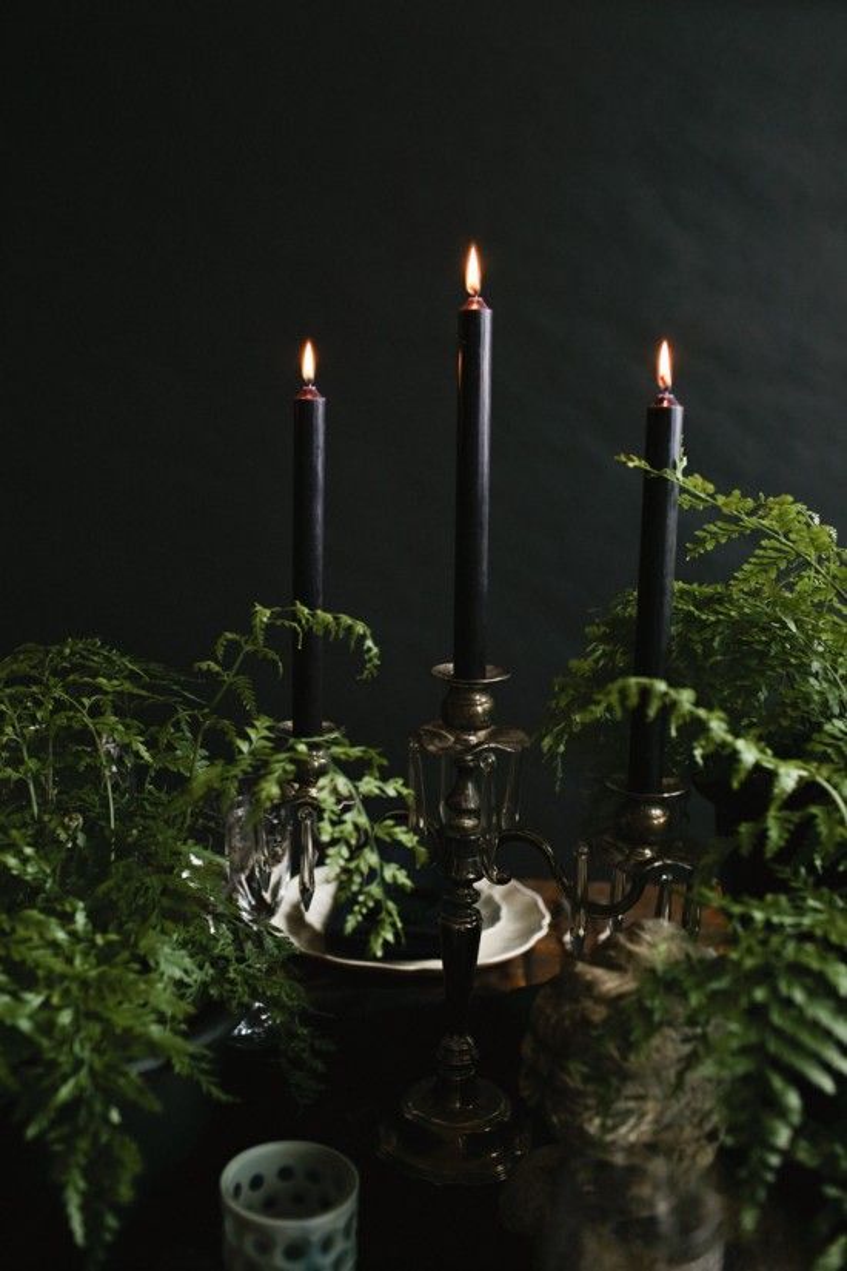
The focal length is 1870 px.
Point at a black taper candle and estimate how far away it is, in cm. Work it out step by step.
Position in the image: (656, 576)
Endpoints: (644, 792), (666, 342)
Span in pixels = √((666 − 644)² + (792 − 342)²) = 451 px
Real span ≈ 25.8 cm
Depth = focal length × real span / span in pixels = 1870 × 25.8 / 451 = 107.0 cm
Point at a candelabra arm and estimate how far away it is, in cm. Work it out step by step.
Position in the image: (572, 886)
Endpoints: (498, 840), (638, 900)
Span in pixels = √((638 − 498)² + (900 − 840)²) = 152 px
Real span ≈ 8.8 cm
Depth = focal length × real span / span in pixels = 1870 × 8.8 / 152 = 108.3 cm
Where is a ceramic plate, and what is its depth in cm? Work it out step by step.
Position in the image: (496, 940)
Endpoints: (274, 925), (549, 925)
Span in pixels = 549 − 274 = 275 px
Real span ≈ 20.6 cm
Depth = focal length × real span / span in pixels = 1870 × 20.6 / 275 = 140.1 cm
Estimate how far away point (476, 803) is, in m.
1.128
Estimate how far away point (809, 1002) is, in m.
0.900
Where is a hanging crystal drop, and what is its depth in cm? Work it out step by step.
Position in the image: (277, 852)
Endpoints: (274, 911), (277, 804)
Span in pixels = √((277 − 274)² + (911 − 804)²) = 107 px
Real span ≈ 6.7 cm
Depth = focal length × real span / span in pixels = 1870 × 6.7 / 107 = 117.1 cm
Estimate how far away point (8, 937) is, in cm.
98.6
